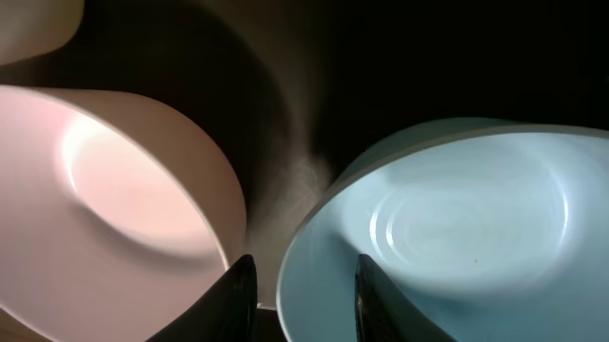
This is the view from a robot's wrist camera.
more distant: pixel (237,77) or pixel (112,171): pixel (112,171)
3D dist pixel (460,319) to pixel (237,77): 5.5 inches
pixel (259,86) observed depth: 4.7 inches
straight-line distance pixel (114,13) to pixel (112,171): 2.7 inches
